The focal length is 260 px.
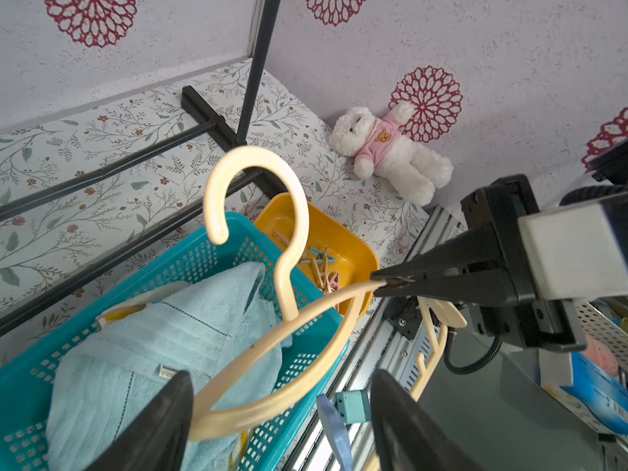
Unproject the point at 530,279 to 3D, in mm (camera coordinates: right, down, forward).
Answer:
(114, 22, 155)

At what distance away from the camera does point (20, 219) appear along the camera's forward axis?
36.1 cm

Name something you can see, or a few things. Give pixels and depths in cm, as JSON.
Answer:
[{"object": "yellow tub", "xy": [359, 252], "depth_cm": 54.4}]

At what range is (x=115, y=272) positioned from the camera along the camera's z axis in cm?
38.6

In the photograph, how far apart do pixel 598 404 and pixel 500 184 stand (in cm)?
67.6

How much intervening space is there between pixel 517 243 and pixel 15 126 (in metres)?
0.731

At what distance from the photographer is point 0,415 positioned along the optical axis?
21.9 cm

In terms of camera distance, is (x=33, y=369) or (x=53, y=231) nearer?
(x=33, y=369)

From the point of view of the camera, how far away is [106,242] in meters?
0.400

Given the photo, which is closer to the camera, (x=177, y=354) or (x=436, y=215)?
(x=177, y=354)

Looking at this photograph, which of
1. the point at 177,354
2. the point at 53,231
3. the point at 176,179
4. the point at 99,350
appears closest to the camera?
the point at 99,350

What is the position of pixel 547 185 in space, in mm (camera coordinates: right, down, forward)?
(517, -106, 653)

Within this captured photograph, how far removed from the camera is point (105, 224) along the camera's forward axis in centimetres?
41.1

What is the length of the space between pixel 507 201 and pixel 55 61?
71.5cm

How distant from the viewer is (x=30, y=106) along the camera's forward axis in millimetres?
446

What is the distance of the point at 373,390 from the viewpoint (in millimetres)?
90

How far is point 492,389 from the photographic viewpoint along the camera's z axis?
0.567m

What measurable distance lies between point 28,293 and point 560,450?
95.6 centimetres
